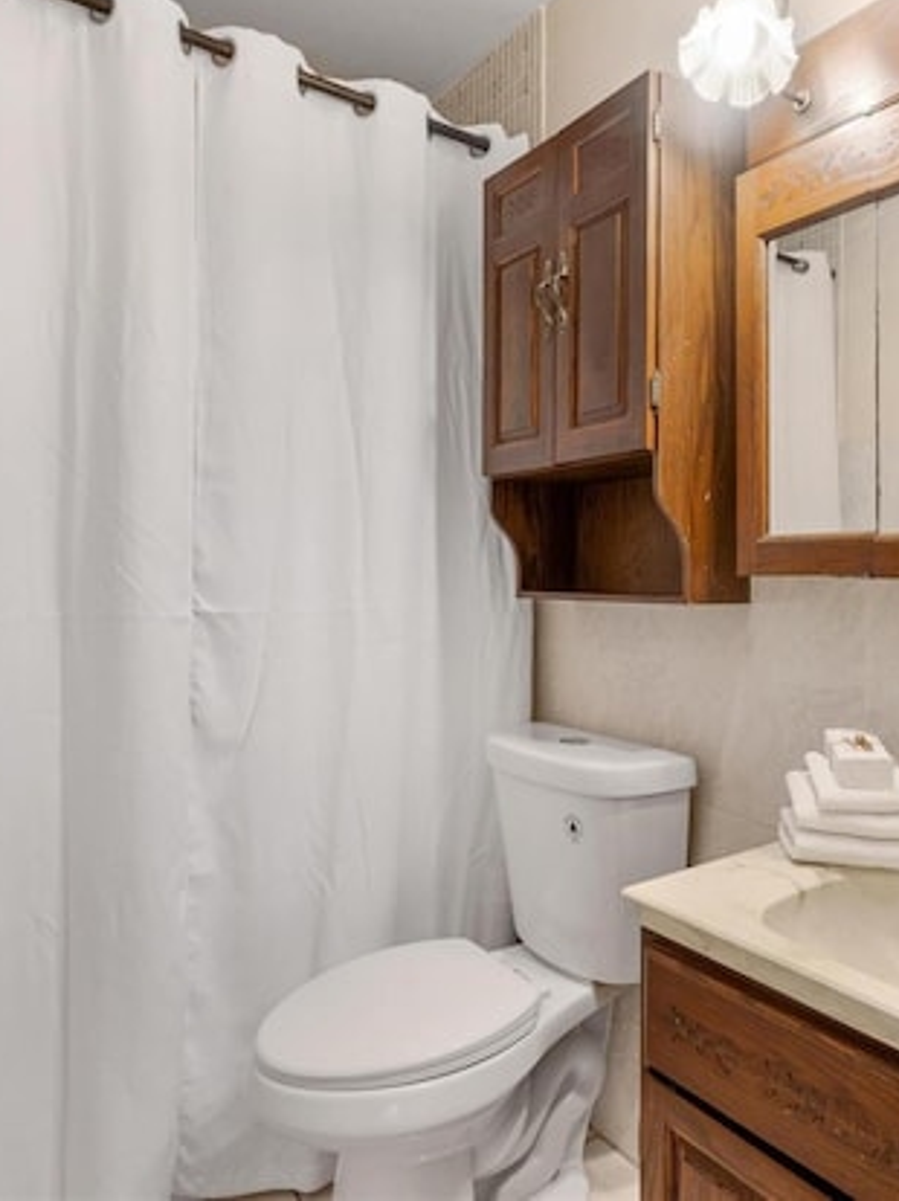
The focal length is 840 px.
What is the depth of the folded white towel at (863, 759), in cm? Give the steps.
Edge pixels: (828, 760), (894, 760)
Actual size ≈ 8.4 cm
Size in pixels = 894 - 828 = 66 px
Depth = focal length × actual size / size in pixels = 840 × 8.4 / 66 = 106.9 cm
